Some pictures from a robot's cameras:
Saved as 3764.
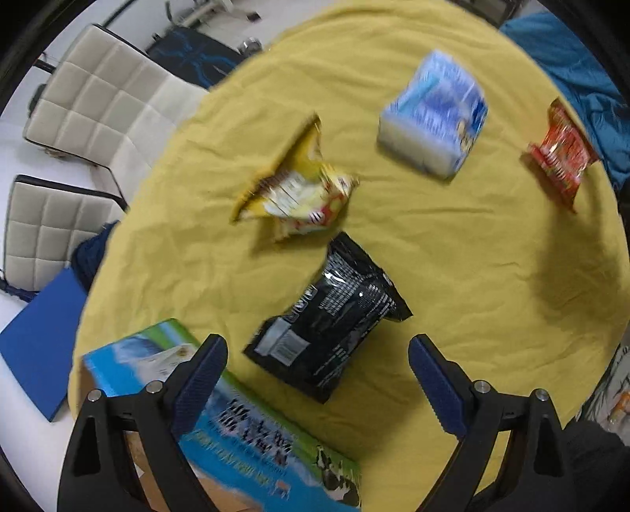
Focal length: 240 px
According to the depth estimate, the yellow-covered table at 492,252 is fifteen centimetres from the camera.
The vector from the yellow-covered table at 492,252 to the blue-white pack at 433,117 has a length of eleven centimetres.
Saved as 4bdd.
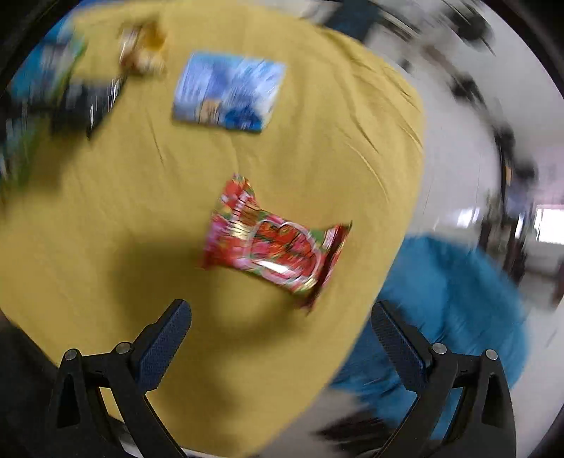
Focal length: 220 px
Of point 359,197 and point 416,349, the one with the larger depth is point 359,197.
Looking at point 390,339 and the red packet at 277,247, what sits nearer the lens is point 390,339.
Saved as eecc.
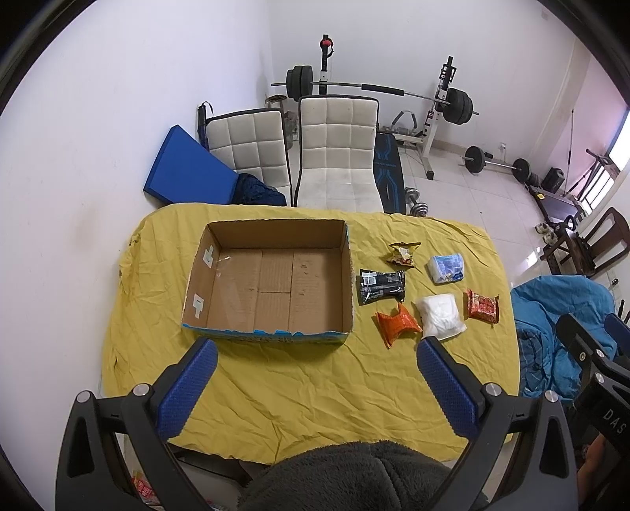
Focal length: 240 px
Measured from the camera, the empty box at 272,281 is fifty-five centimetres away.
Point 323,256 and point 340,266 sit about five centimetres from each other.
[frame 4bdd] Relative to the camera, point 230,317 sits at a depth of twenty-one centimetres.
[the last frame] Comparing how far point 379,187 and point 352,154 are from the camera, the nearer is point 352,154.
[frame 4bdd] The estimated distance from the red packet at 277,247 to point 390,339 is thirteen centimetres.
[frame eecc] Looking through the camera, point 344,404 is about forty-two centimetres away.
